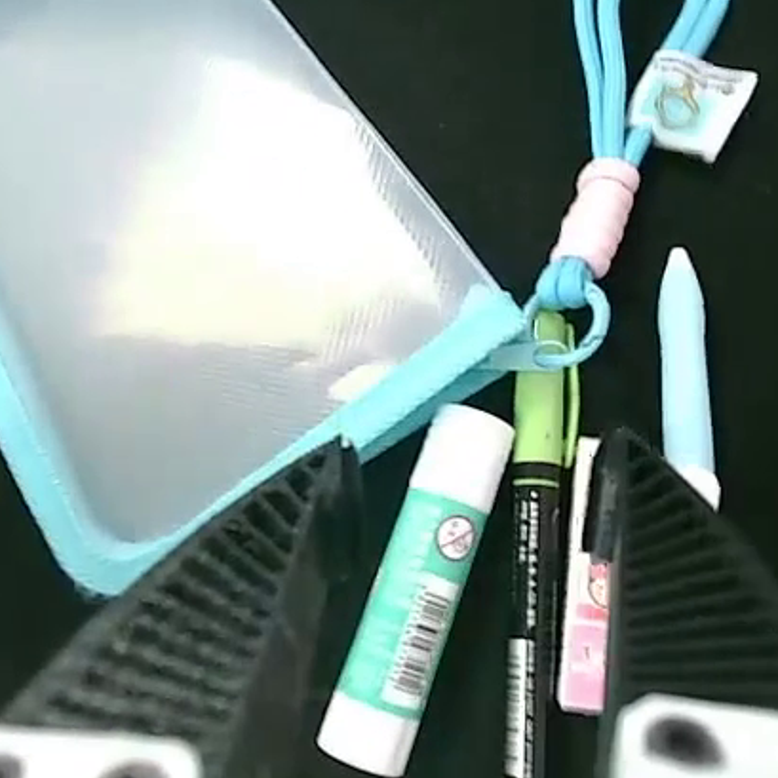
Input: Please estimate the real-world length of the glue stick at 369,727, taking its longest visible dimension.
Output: 8.4 cm
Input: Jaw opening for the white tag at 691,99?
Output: 2.7 cm
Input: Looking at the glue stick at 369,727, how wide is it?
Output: 1.9 cm
